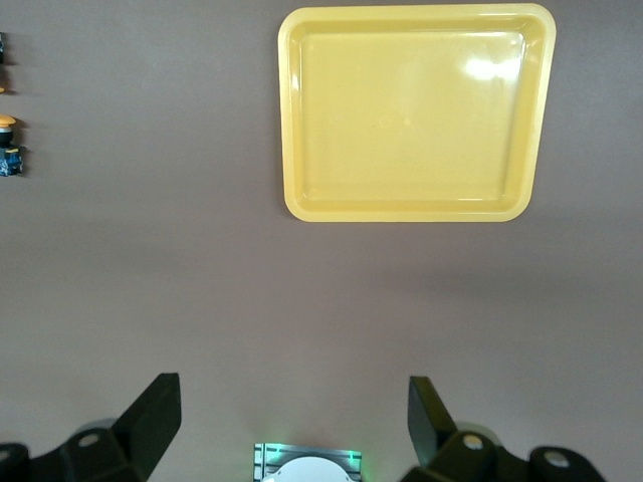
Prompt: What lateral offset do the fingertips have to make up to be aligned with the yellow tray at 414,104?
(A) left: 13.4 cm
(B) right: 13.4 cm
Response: B

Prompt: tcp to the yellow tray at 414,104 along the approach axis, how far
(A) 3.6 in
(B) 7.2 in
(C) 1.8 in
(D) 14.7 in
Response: D

